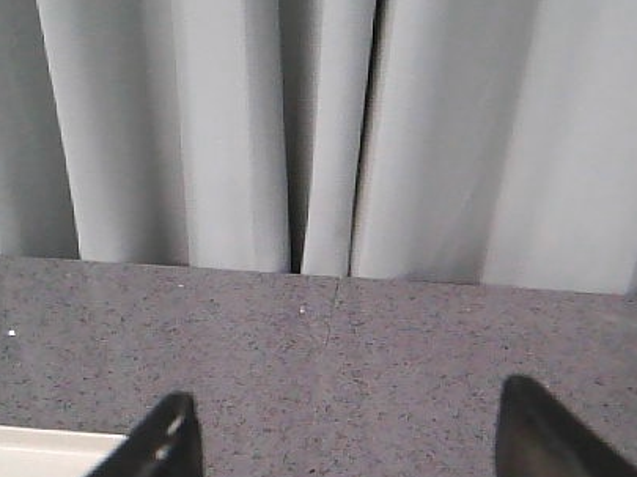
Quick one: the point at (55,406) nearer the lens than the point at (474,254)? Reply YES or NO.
YES
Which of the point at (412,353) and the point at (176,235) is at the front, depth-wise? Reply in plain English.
The point at (412,353) is nearer.
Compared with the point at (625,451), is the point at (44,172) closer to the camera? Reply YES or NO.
NO
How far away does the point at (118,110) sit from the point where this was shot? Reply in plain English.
Looks like 633 mm.
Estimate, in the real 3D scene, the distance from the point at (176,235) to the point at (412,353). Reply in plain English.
Around 253 mm.
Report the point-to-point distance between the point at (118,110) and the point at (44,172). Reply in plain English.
Straight line: 109 mm.
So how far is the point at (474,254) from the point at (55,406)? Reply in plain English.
Straight line: 366 mm.
